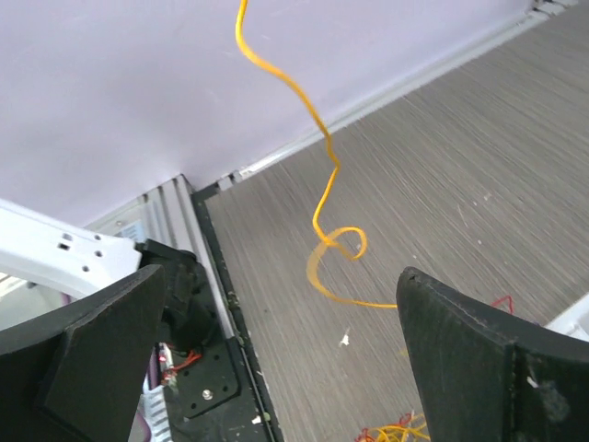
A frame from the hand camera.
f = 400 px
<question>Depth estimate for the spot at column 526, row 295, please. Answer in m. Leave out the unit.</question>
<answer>0.405</answer>
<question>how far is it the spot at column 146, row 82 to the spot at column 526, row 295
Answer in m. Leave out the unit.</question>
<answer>0.560</answer>
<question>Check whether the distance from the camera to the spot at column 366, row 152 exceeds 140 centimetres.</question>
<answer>No</answer>
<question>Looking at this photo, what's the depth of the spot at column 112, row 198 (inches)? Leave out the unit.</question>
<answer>27.2</answer>
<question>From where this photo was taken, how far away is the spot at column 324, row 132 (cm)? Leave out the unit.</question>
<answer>65.3</answer>
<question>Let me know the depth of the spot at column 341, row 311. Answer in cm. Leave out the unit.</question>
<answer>45.6</answer>
